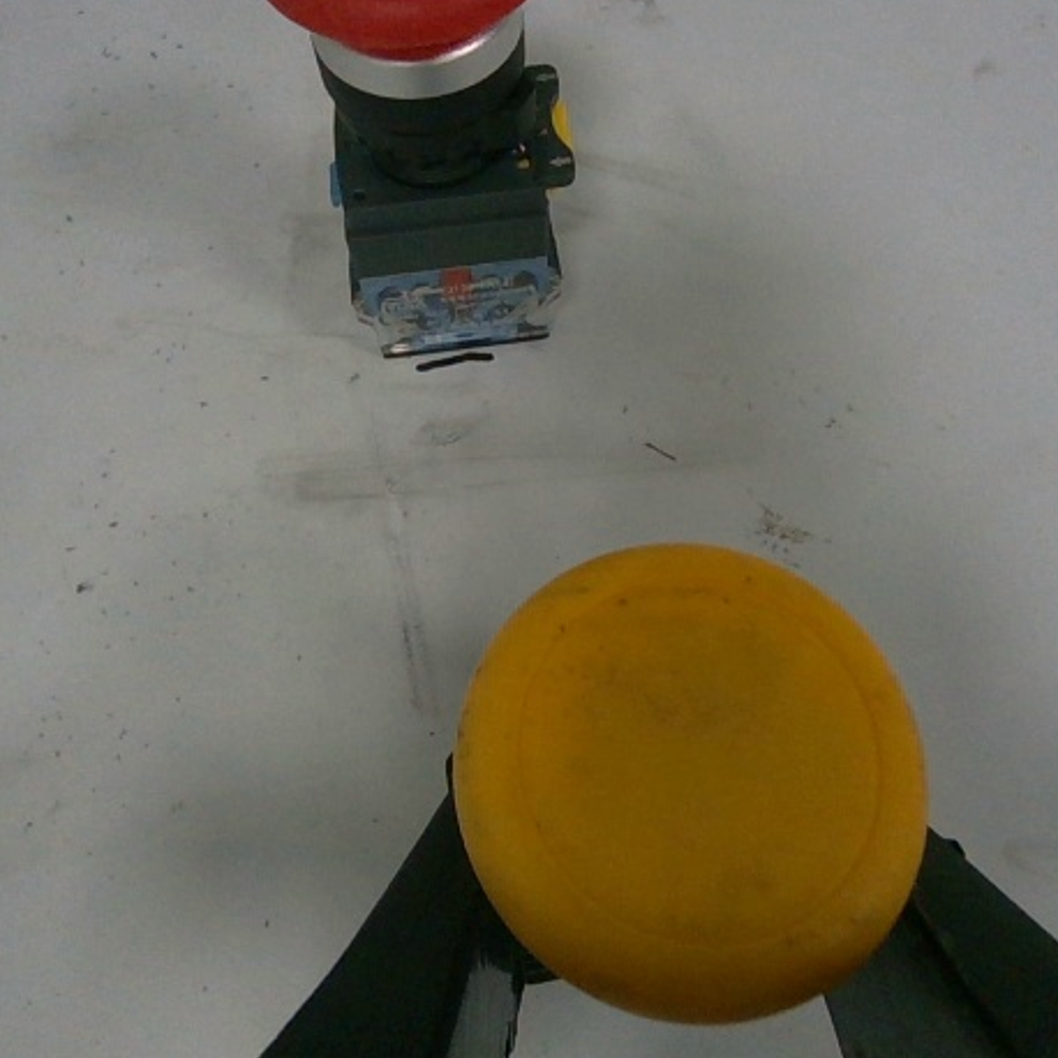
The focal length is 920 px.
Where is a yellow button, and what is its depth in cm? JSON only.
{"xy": [691, 775], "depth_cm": 6.8}
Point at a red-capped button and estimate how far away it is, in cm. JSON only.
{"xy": [384, 12], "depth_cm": 11.0}
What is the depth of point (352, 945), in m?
0.067
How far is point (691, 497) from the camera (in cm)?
16.5
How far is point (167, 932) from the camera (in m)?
0.141
